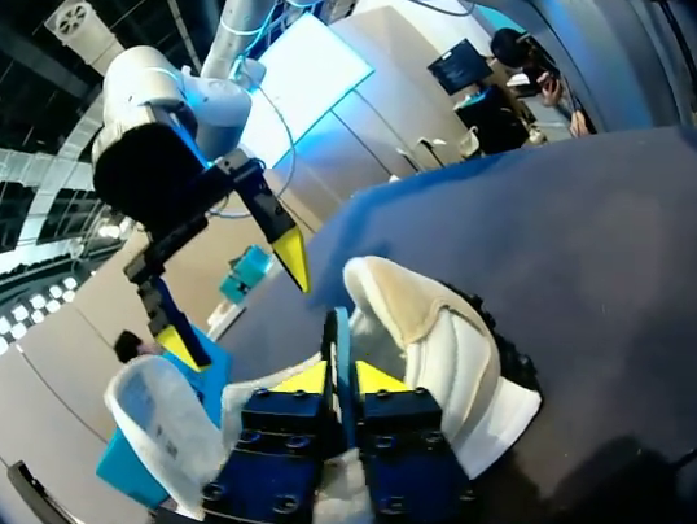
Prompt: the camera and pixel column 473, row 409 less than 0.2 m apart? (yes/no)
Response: yes

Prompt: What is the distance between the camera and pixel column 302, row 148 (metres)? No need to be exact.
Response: 2.0 m

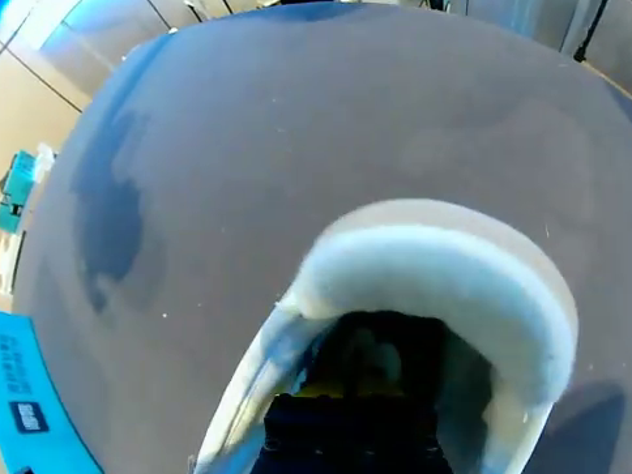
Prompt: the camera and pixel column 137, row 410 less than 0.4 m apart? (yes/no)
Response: yes

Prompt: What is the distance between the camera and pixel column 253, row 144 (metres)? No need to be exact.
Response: 0.2 m

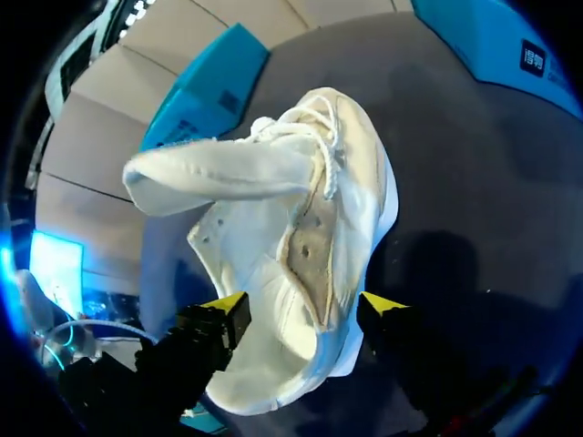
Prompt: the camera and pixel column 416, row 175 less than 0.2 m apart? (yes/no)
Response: yes

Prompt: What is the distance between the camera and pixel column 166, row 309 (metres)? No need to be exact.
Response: 0.4 m

